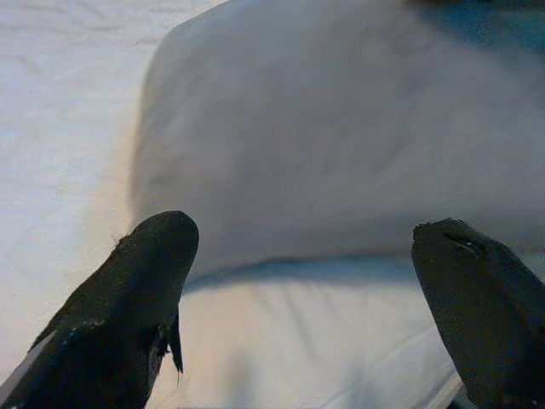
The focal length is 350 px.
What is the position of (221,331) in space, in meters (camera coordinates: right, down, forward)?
(-0.039, 0.091, 0.260)

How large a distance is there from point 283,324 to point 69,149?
322 millimetres

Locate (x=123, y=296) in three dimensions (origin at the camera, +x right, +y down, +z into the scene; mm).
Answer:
(-27, 16, 63)

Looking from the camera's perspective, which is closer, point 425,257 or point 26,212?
point 425,257

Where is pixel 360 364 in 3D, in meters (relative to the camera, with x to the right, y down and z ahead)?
(0.061, 0.112, 0.253)

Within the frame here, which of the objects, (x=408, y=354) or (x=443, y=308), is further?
(x=408, y=354)

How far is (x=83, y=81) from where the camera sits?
497mm

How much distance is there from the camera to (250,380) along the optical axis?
243 millimetres

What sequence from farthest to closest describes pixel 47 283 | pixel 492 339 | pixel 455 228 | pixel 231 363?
pixel 47 283 → pixel 231 363 → pixel 455 228 → pixel 492 339

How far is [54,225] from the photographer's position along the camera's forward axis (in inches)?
13.28

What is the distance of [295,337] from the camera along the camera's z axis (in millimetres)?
258

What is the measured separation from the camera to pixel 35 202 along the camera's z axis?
0.36 meters

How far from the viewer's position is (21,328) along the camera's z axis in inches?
10.86

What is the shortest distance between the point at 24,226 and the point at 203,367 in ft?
0.77

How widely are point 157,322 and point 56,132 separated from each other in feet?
1.46

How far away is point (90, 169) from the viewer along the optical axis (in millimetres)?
380

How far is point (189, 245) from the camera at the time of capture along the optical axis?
97mm

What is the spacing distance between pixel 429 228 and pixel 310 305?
187mm

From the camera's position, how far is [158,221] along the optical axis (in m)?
0.09

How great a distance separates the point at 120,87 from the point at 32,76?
0.521 feet

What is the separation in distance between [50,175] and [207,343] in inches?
10.59

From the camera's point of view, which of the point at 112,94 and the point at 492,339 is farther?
the point at 112,94

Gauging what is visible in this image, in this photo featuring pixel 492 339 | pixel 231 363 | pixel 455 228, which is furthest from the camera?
pixel 231 363
